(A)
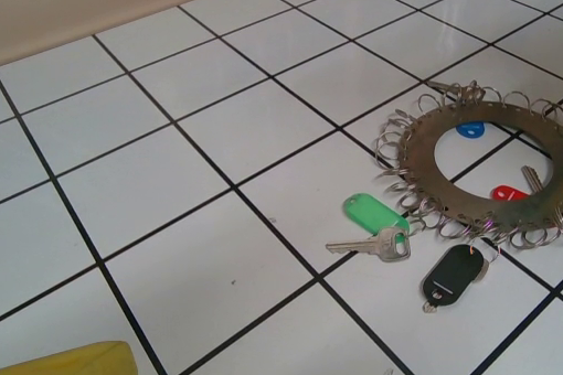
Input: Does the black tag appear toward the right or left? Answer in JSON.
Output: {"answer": "right"}
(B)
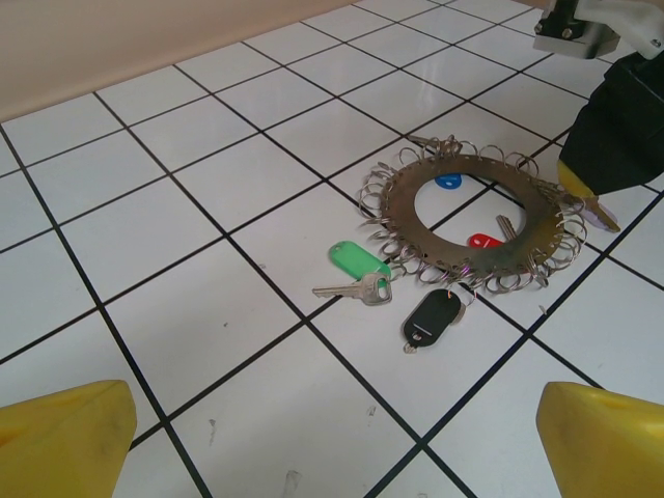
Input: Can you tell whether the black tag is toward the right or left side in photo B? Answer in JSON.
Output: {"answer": "right"}
